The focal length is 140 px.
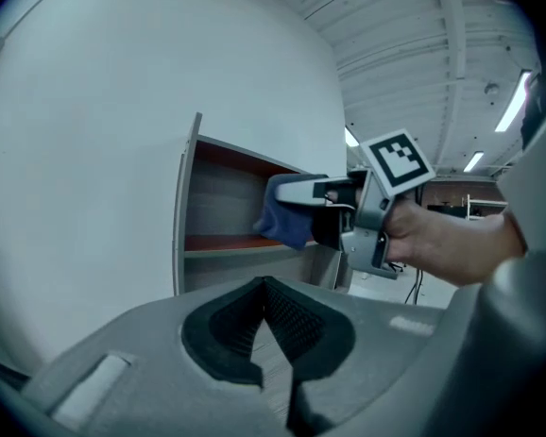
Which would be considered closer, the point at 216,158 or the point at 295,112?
the point at 216,158

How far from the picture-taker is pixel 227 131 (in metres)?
0.381

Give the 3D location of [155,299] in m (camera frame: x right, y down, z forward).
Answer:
(-0.319, 0.231, 0.297)

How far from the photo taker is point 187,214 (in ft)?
1.112

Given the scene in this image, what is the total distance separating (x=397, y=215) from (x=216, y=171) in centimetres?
40.6

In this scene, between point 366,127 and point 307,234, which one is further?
point 366,127

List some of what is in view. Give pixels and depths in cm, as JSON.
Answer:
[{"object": "cloth", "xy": [284, 218], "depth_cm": 19.2}, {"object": "shelf", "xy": [194, 205], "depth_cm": 34.8}]

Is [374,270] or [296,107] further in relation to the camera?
[296,107]

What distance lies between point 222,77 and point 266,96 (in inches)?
7.45

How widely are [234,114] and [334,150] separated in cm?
67.7

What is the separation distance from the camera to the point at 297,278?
669mm

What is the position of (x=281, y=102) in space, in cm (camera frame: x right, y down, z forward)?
(3.9, -49.6, 50.0)

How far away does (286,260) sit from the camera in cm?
60.3

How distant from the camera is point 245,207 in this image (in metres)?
0.448

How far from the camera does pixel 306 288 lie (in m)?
0.093

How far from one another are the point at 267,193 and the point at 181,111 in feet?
1.196

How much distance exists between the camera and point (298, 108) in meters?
0.571

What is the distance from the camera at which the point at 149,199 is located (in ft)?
0.918
